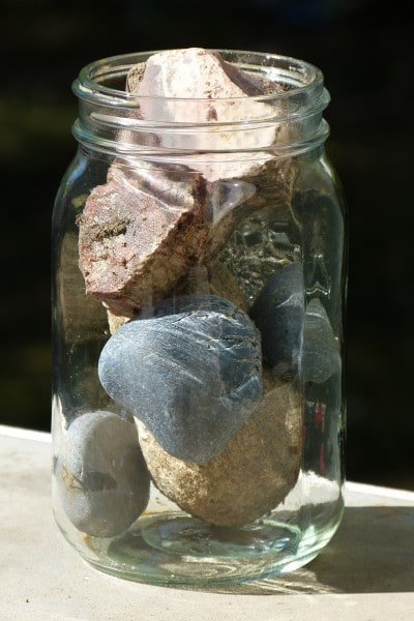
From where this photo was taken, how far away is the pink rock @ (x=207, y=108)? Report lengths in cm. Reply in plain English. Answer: The pink rock @ (x=207, y=108) sits 67.7 centimetres from the camera.
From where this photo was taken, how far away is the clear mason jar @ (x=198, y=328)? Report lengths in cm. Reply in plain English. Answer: The clear mason jar @ (x=198, y=328) sits 67.5 centimetres from the camera.
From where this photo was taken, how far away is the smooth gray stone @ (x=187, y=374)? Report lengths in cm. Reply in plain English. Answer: The smooth gray stone @ (x=187, y=374) sits 67.3 centimetres from the camera.
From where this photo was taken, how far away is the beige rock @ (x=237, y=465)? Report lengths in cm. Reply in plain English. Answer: The beige rock @ (x=237, y=465) sits 69.4 centimetres from the camera.
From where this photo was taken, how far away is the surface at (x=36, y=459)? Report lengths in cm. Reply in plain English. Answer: The surface at (x=36, y=459) sits 81.0 centimetres from the camera.
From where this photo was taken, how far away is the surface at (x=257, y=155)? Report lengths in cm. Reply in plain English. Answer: The surface at (x=257, y=155) sits 68.6 centimetres from the camera.
